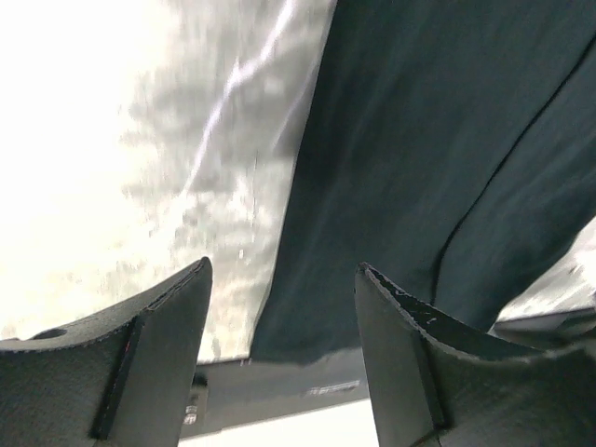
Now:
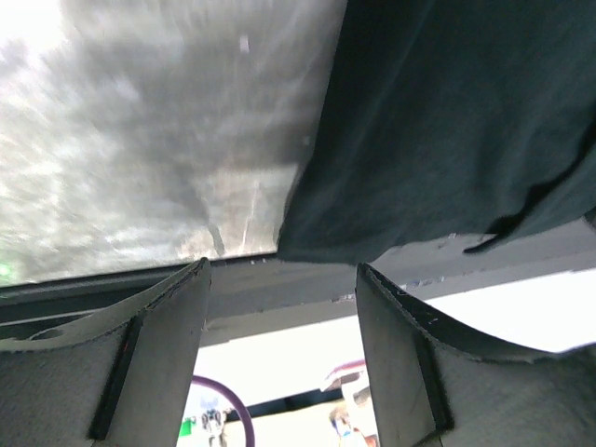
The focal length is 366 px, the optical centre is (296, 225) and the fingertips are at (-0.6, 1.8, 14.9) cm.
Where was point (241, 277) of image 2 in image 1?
[233, 375]
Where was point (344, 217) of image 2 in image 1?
[297, 324]
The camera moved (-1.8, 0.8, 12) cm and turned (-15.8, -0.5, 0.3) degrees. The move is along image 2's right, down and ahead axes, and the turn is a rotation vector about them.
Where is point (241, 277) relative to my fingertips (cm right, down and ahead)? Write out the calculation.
Match in image 1: (233, 375)
Lens distortion: small, but the shift is too small to rely on once the turn is undone
Depth: about 21.0 cm
Right of the camera = (x - centre x) * depth / focal length = (241 - 296) * 21.0 / 366 = -3.2 cm
Down from the camera = (y - centre y) * depth / focal length = (277 - 225) * 21.0 / 366 = 3.0 cm
Offset = (right, down, depth) - fingertips = (-3.2, 3.0, 21.0) - (-0.6, 1.8, 14.9) = (-2.6, 1.2, 6.1) cm
Between the fingers? no
